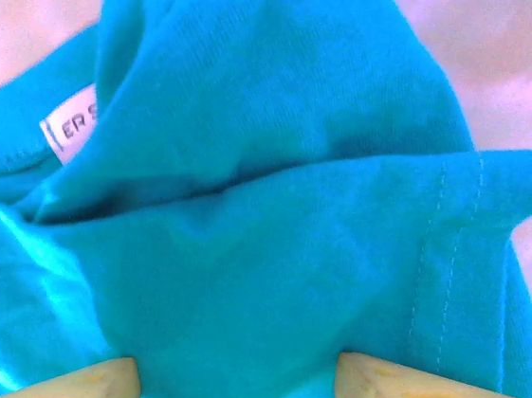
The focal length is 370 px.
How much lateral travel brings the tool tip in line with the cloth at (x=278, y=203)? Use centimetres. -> Right: 0.9 cm.
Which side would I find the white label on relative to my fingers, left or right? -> Left.
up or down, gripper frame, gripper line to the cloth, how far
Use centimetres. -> Up: 4.2 cm.
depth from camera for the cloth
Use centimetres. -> Roughly 8.5 cm.
